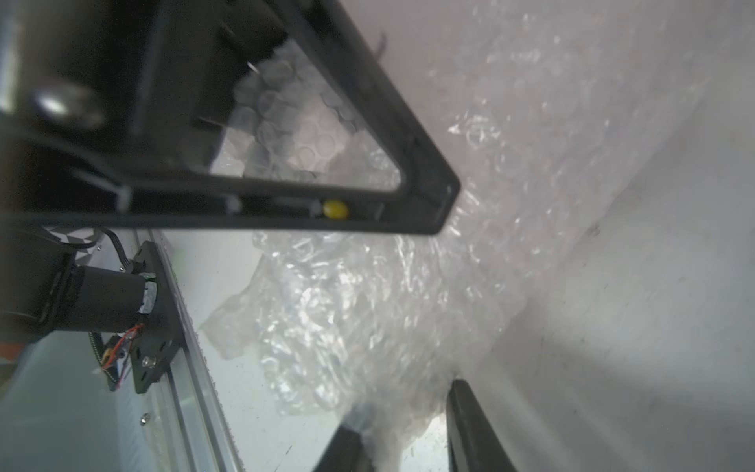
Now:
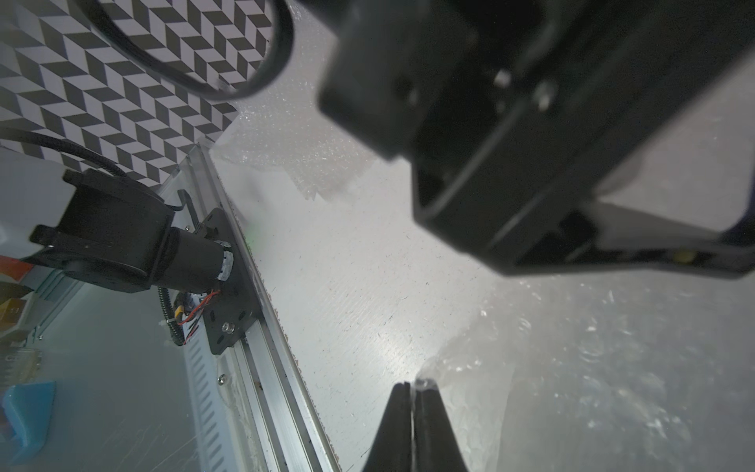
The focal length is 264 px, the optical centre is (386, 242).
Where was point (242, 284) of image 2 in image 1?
[165, 313]
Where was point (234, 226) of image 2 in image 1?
[163, 255]
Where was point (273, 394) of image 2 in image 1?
[193, 425]
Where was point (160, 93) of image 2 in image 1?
hidden
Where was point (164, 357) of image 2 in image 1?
[98, 408]
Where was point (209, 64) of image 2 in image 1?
hidden
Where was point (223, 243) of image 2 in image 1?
[148, 274]
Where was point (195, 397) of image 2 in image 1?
[124, 445]
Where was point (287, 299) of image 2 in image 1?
[207, 319]
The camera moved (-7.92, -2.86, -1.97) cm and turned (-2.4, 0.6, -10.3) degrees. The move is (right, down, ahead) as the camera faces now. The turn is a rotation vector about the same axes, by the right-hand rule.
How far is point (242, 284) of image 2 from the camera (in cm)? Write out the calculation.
In image 1: (165, 313)
Lens distortion: small
Without the rotation = (165, 313) rotated by (2.4, -0.6, 10.3) degrees = (154, 261)
Shift in x = 154 - 242 = -88 px
Pixels from centre = 154 - 386 = -232 px
Depth = (focal length · move right - pixels from centre · move ahead) / shift = (264 · (-7.92) - (-232) · (-1.97)) / (-88) = (-2090.88 - 457.04) / (-88) = -2547.92 / (-88) = 29.0 cm
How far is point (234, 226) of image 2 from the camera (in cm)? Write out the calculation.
In image 1: (163, 255)
Lens distortion: small
Without the rotation = (163, 255) rotated by (2.4, -0.6, 10.3) degrees = (160, 203)
Shift in x = 160 - 234 = -74 px
Pixels from centre = 160 - 386 = -226 px
Depth = (focal length · move right - pixels from centre · move ahead) / shift = (264 · (-7.92) - (-226) · (-1.97)) / (-74) = (-2090.88 - 445.22) / (-74) = -2536.1 / (-74) = 34.3 cm
